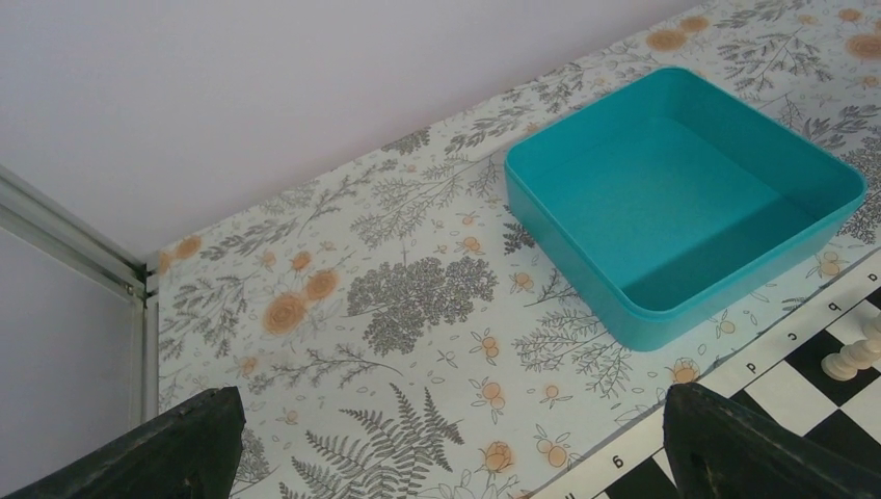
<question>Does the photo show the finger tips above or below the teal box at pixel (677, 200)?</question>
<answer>below</answer>
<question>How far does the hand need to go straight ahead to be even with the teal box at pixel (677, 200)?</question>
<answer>29.0 cm</answer>
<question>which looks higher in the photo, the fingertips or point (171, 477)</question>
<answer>the fingertips</answer>
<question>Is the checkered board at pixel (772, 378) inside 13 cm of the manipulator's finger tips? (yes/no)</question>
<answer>no</answer>
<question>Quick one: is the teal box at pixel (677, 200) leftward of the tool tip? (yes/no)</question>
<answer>no</answer>
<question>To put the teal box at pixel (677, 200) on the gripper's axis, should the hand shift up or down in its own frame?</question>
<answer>down</answer>
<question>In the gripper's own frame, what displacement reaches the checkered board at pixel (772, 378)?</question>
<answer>right by 21.0 cm, down by 12.7 cm, forward by 15.7 cm</answer>
